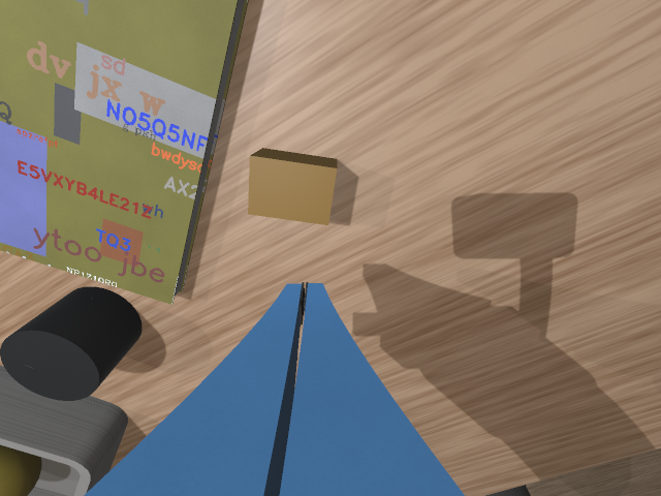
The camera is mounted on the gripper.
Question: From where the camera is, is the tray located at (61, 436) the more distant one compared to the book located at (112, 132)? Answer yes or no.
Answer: yes

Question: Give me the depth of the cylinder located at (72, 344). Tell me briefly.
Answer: 18.5 centimeters.

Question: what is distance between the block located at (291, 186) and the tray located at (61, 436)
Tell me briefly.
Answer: roughly 26.8 centimeters

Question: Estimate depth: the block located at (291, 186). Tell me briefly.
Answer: 16.1 centimeters or so.

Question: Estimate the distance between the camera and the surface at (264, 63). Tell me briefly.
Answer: That's 16.4 centimeters.

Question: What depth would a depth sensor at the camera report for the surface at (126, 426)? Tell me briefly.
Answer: Its depth is about 28.6 centimeters.

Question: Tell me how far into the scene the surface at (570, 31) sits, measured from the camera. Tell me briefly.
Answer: Around 15.6 centimeters.

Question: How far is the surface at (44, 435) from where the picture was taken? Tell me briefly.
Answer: Depth: 23.6 centimeters.

